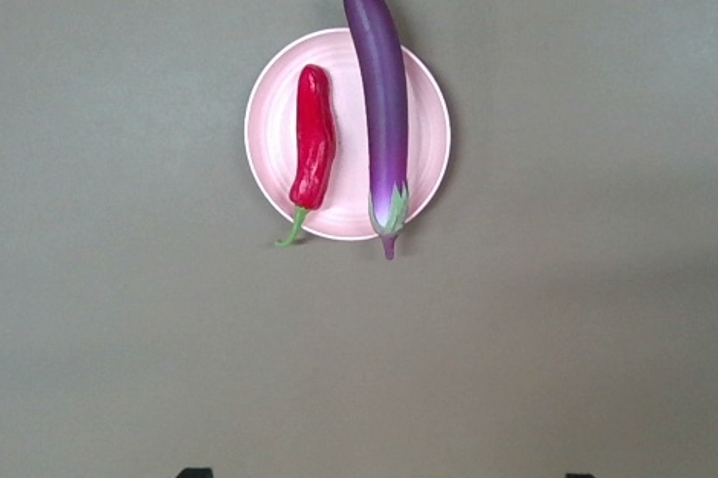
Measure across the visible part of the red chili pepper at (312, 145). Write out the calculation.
Actual span ≈ 14.4 cm
Opposite edges: (303, 220), (323, 69)
Apparent span = sqrt((323 - 303)^2 + (220 - 69)^2) = 152 px
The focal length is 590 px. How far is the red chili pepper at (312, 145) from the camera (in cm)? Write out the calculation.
Depth = focal length * actual span / apparent span = 590 * 14.4 / 152 = 55.9 cm
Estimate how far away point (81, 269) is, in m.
0.633
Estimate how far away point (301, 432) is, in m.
0.673
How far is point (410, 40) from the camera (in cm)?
56.6
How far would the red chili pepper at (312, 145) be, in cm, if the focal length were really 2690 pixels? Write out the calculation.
Depth = focal length * actual span / apparent span = 2690 * 14.4 / 152 = 254.8 cm
